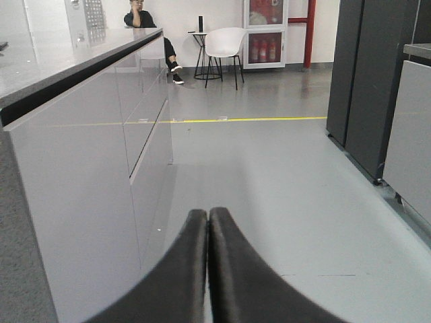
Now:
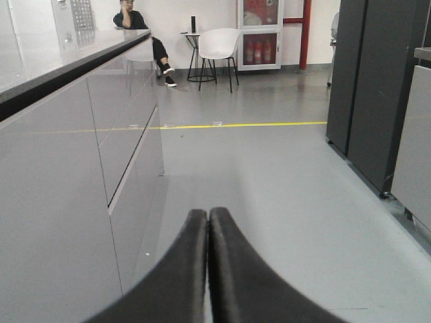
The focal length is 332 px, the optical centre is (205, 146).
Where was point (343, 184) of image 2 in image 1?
[340, 172]
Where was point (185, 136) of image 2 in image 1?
[192, 130]
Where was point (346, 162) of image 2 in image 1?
[344, 153]
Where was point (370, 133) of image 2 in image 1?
[365, 125]
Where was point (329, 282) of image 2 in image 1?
[322, 254]
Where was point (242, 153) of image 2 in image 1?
[246, 144]
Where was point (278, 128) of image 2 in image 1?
[281, 123]
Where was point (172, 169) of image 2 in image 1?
[180, 158]
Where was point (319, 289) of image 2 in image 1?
[313, 259]
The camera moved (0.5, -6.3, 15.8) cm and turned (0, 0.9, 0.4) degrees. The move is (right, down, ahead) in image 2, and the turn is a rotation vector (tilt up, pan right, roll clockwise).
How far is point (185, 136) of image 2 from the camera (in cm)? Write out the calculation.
Match in image 1: (192, 130)
Lens distortion: small
With the camera's turn undone = (192, 130) rotated by (0, -0.9, -0.4) degrees = (187, 130)
Disparity in y = 130 - 136 = -6 px, too small to triangulate
Depth ≈ 285.2 cm
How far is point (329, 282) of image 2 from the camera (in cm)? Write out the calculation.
Match in image 1: (322, 254)
Lens distortion: small
With the camera's turn undone = (322, 254) rotated by (0, -0.9, -0.4) degrees = (317, 253)
Disparity in y = 253 - 282 = -29 px
Pixels from centre = 253 - 146 = 107 px
Depth = (focal length * move down - pixels from centre * move ahead) / disparity = (332 * (-6.3) - 107 * 15.8) / (-29) = (-2091.6 - 1690.6) / (-29) = -3782.2 / (-29) = 130.4 cm
